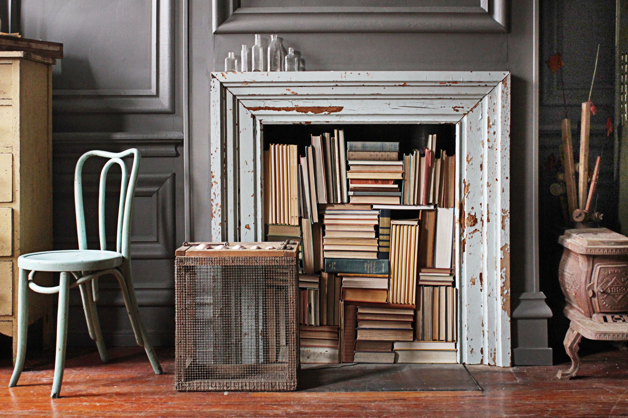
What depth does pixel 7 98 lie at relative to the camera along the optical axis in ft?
6.92

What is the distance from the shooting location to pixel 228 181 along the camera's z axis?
2.29m

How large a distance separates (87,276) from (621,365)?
7.59 feet

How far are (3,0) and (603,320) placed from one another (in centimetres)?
310

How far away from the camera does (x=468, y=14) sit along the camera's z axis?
2.25 metres

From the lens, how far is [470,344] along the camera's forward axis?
2248 mm

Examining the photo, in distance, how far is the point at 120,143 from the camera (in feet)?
7.81

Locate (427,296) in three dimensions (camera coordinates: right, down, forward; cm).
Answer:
(53, 41, 231)

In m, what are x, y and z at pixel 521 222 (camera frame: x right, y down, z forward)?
(0.96, 0.06, 2.27)

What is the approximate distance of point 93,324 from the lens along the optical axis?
221cm

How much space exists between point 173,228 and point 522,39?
1.86m

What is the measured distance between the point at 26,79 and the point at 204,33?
0.81 meters

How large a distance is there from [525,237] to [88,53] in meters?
2.26

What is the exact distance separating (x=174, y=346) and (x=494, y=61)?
1974 millimetres

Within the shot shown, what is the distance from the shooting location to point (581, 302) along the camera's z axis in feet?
6.77

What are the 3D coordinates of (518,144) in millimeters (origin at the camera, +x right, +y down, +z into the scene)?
(937, -297, 2256)

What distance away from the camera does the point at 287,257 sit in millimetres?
1904

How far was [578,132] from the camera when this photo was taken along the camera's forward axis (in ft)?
7.97
